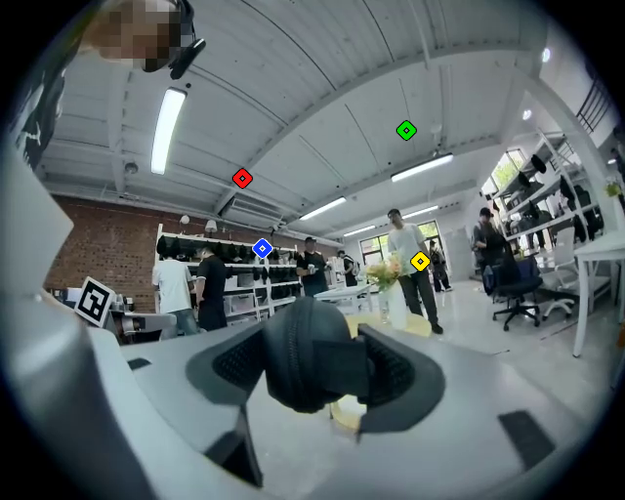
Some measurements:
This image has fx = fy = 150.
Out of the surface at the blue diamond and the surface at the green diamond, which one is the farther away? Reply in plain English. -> Between the surface at the blue diamond and the surface at the green diamond, the greater distance from the camera belongs to the surface at the blue diamond.
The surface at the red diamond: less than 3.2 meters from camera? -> Yes
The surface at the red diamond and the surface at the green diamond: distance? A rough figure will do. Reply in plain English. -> The distance from the surface at the red diamond to the surface at the green diamond is 2.9 meters.
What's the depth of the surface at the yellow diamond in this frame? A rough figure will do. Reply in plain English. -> The distance between the lens and the surface at the yellow diamond is 1.8 meters.
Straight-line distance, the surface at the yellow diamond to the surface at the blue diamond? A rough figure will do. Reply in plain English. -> The estimated distance from the surface at the blue diamond to the surface at the yellow diamond is 3.0 meters.
